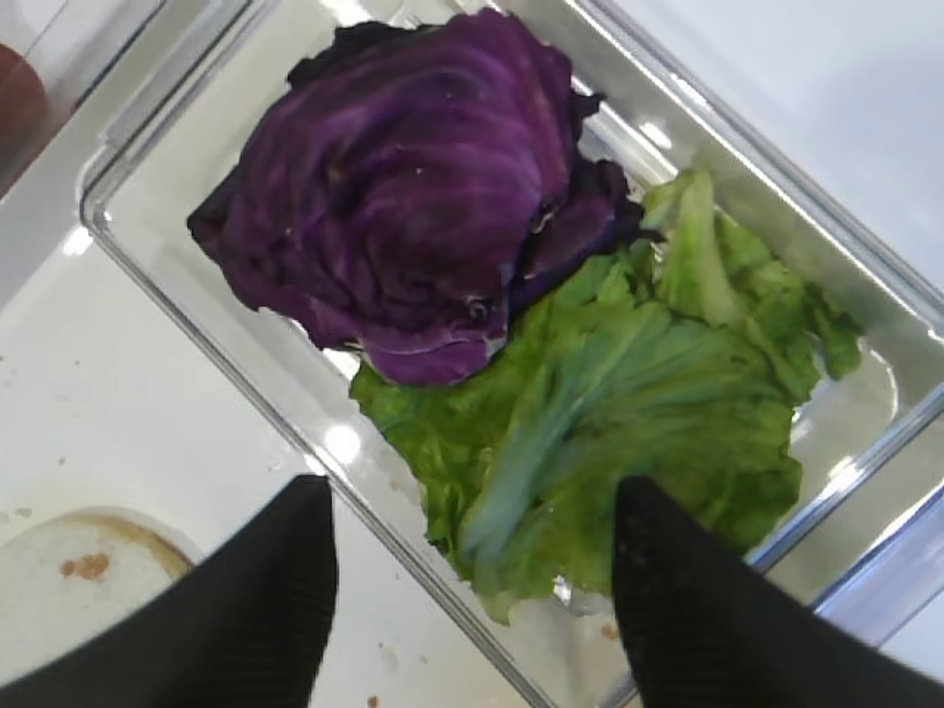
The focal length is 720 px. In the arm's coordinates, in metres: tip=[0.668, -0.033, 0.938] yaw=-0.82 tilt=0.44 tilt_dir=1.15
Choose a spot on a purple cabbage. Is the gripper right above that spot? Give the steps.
Purple cabbage: pixel (415, 193)
Spot straight below the gripper: (522, 463)
Offset right in the image ≈ -0.029 m
Offset up in the image ≈ 0.072 m
Image right, in the arm's axes = (cos(yaw), sin(yaw)) = (cos(-0.82), sin(-0.82)) = (0.682, -0.731)
Image up, in the arm's axes = (-sin(yaw), cos(yaw)) = (0.731, 0.682)
Move = offset right · image right + offset up · image up = -0.029 · (0.682, -0.731) + 0.072 · (0.731, 0.682) = (0.033, 0.070) m
Goal = tip + move = (0.668, -0.033) + (0.033, 0.070) = (0.701, 0.037) m
Length of the move = √(0.033² + 0.070²) = 0.077 m
Lined up (within 0.02 m)? 0.077 ≥ 0.02, so no
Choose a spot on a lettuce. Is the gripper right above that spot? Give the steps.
Lettuce: pixel (620, 415)
Spot straight below the gripper: (522, 463)
Offset right in the image ≈ 0.025 m
Offset up in the image ≈ 0.012 m
Image right, in the arm's axes = (cos(yaw), sin(yaw)) = (cos(-0.82), sin(-0.82)) = (0.682, -0.731)
Image up, in the arm's axes = (-sin(yaw), cos(yaw)) = (0.731, 0.682)
Move = offset right · image right + offset up · image up = 0.025 · (0.682, -0.731) + 0.012 · (0.731, 0.682) = (0.026, -0.010) m
Goal = tip + move = (0.668, -0.033) + (0.026, -0.010) = (0.694, -0.043) m
Length of the move = √(0.026² + (-0.010)²) = 0.028 m
Lined up (within 0.02 m)? 0.028 ≥ 0.02, so no
